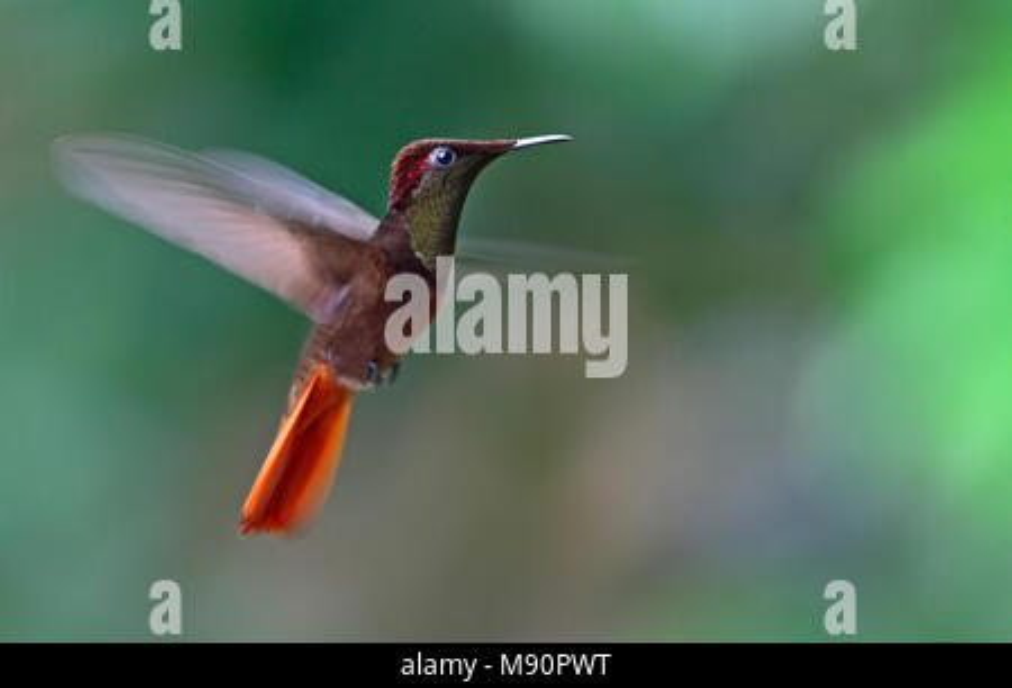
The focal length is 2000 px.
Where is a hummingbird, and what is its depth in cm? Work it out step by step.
Location: (297, 270)
Opposite edges: (127, 136), (378, 383)
Size in the image = √((378 - 127)² + (383 - 136)²) = 352 px
True size ≈ 6.5 cm
Distance = focal length · true size / size in the image = 2000 · 6.5 / 352 = 36.9 cm
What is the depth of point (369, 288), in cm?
38.2
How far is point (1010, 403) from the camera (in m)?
0.504
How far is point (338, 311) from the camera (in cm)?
38.8
